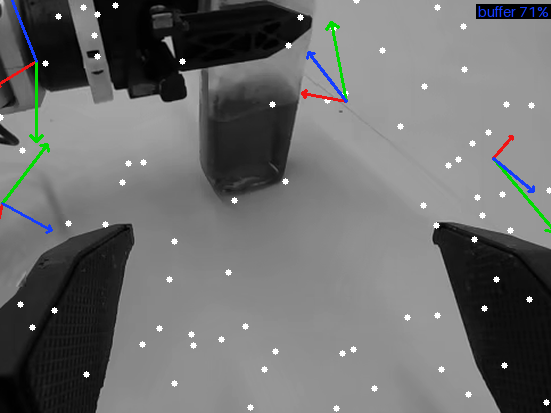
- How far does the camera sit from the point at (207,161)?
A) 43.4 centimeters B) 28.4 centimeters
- B
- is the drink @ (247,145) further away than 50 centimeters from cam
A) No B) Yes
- A
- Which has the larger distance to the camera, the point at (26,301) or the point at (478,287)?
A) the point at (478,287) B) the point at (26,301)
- A
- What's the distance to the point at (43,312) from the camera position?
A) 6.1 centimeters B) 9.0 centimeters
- A
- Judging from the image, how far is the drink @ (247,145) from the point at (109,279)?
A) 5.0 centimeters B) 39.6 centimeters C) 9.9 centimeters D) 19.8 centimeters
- D
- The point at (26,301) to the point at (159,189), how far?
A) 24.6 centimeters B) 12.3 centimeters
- A
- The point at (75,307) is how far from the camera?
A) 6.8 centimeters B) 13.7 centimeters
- A
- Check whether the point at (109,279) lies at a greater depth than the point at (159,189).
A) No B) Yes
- A
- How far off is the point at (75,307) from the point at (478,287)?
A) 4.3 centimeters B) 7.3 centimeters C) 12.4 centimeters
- B
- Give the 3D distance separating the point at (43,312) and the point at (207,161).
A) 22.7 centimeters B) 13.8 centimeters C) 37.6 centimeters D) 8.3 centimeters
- A
